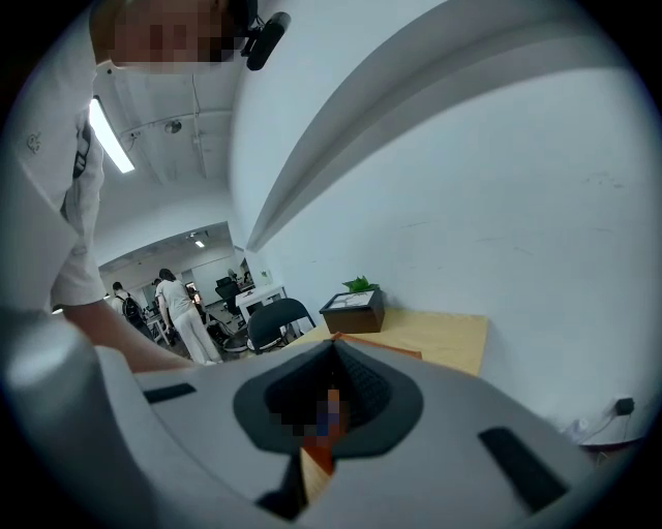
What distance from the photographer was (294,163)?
0.70 m

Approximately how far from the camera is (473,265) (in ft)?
1.16

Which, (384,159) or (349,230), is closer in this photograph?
(384,159)

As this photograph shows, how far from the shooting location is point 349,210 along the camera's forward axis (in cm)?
68.4

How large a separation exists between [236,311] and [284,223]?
3153 millimetres

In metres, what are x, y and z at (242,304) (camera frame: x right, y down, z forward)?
(-1.098, 0.501, 1.728)

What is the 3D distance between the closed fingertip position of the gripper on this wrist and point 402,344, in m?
0.41

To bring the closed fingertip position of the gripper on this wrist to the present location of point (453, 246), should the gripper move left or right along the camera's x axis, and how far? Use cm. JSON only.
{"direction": "right", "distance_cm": 36.2}

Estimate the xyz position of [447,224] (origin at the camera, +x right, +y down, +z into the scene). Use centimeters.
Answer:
(33.4, -11.3, 38.6)

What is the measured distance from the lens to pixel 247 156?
1183 millimetres

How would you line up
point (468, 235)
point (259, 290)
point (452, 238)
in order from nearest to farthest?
point (468, 235)
point (452, 238)
point (259, 290)

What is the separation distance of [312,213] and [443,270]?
2.478ft

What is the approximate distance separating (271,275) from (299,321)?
885mm

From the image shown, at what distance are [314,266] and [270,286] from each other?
53.56 inches

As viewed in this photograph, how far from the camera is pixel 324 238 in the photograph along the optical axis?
0.91m

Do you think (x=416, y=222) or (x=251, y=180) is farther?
(x=251, y=180)

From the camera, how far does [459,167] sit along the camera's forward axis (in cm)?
30.5

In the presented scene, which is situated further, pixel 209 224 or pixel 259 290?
pixel 209 224

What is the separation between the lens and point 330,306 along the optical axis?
0.60 meters

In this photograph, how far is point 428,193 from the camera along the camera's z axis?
0.40 m

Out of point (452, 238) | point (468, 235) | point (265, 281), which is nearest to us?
point (468, 235)

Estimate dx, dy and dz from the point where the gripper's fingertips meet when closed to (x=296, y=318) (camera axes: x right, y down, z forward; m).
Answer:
(-0.270, 0.375, 1.046)

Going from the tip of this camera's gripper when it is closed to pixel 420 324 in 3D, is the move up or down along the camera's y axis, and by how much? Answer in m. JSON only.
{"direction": "down", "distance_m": 0.152}

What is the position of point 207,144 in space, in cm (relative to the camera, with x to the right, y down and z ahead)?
(-217.3, -208.6, 187.3)

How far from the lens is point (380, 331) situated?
0.50 metres

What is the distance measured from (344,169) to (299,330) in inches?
84.31

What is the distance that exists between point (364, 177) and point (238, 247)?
3269 mm
